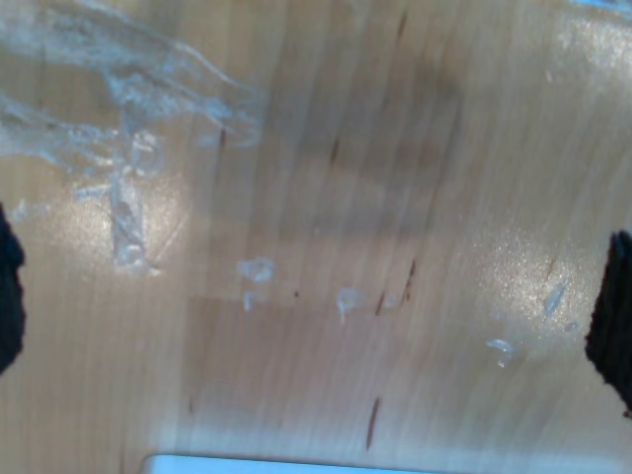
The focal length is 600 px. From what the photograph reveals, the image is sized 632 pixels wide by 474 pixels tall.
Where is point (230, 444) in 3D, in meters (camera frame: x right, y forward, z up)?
(-0.022, 0.143, -0.050)

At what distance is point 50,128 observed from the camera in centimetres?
10.5

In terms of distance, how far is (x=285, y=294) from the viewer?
0.124 metres

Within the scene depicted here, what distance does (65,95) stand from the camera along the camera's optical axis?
0.336 feet

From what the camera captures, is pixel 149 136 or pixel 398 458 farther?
pixel 398 458

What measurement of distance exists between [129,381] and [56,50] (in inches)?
2.79

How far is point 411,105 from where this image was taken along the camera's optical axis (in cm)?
10.5

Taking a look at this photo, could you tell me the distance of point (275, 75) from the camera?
0.102 m

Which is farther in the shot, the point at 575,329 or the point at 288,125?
the point at 575,329

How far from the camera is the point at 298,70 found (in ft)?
0.334

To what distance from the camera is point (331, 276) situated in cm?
12.2

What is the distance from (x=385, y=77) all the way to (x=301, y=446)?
0.293 feet

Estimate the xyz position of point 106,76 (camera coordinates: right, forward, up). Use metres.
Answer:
(-0.036, 0.101, 0.026)

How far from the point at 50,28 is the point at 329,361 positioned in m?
0.084

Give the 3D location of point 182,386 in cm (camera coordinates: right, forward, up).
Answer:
(-3.1, 13.4, -3.4)

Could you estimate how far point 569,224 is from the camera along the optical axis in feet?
0.388

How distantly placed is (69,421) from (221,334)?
0.043 m

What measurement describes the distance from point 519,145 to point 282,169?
43mm

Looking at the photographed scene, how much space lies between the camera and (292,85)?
10.3 cm

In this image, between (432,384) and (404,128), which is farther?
(432,384)
